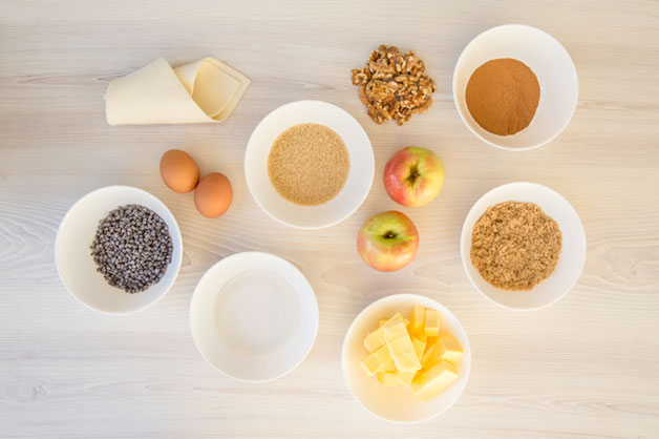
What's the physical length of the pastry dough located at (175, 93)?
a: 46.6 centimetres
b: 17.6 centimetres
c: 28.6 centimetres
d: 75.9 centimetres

b

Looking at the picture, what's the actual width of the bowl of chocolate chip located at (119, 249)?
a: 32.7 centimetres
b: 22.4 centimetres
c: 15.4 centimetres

c

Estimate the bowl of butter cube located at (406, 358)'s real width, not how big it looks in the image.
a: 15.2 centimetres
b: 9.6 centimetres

a

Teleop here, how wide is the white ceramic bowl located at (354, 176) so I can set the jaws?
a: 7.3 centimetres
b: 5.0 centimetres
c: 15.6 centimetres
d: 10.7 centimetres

c

